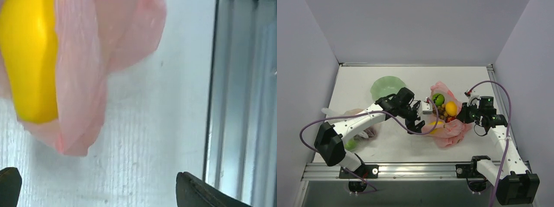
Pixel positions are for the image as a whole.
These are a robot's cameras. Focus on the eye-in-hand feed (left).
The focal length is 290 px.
Prompt: gripper to the yellow fruit located at 28,52: go left or go right?
1) left
2) right
Response: 1) left

Prompt: what's the forward distance to the yellow fruit located at 28,52 from the fingertips along the tool axis
1) 1.8 inches
2) 3.8 inches
Response: 2) 3.8 inches

